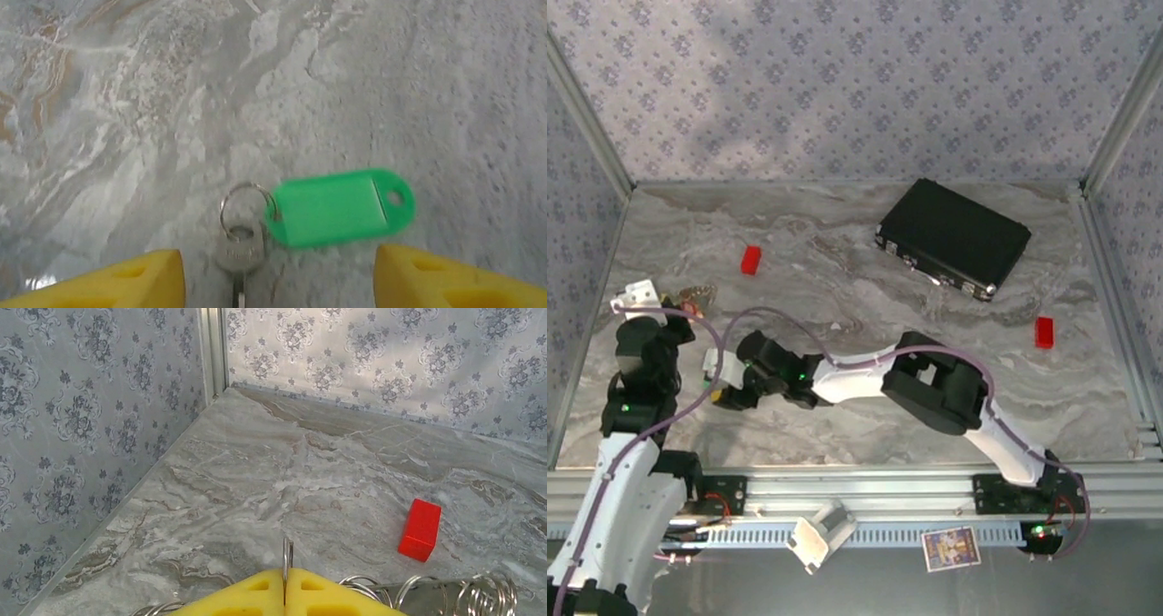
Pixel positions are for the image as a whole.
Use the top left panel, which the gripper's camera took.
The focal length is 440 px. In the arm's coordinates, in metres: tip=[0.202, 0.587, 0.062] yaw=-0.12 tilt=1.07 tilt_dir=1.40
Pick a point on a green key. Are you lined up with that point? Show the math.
Green key: at (307, 215)
Going straight down, the gripper lands at: (269, 302)
Error right in the image: about 0.012 m
Error up in the image: about 0.025 m
Image right, in the arm's axes = (cos(yaw), sin(yaw)) = (cos(-0.12), sin(-0.12)) = (0.993, -0.120)
Image up, in the arm's axes = (-sin(yaw), cos(yaw)) = (0.120, 0.993)
Move = error right * image right + error up * image up = 0.012 * (0.993, -0.120) + 0.025 * (0.120, 0.993) = (0.015, 0.023) m
Target = tip + move = (0.202, 0.587) + (0.015, 0.023) = (0.217, 0.610) m
Distance to move = sqrt(0.015^2 + 0.023^2) = 0.027 m
Lined up (within 0.02 m)? 0.027 >= 0.02, so no
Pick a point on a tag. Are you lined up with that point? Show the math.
Tag: at (349, 206)
Going straight down, the gripper lands at: (269, 302)
Error right in the image: about 0.025 m
Error up in the image: about 0.027 m
Image right, in the arm's axes = (cos(yaw), sin(yaw)) = (cos(-0.12), sin(-0.12)) = (0.993, -0.120)
Image up, in the arm's axes = (-sin(yaw), cos(yaw)) = (0.120, 0.993)
Move = error right * image right + error up * image up = 0.025 * (0.993, -0.120) + 0.027 * (0.120, 0.993) = (0.028, 0.024) m
Target = tip + move = (0.202, 0.587) + (0.028, 0.024) = (0.230, 0.611) m
Distance to move = sqrt(0.028^2 + 0.024^2) = 0.037 m
Lined up (within 0.02 m)? 0.037 >= 0.02, so no
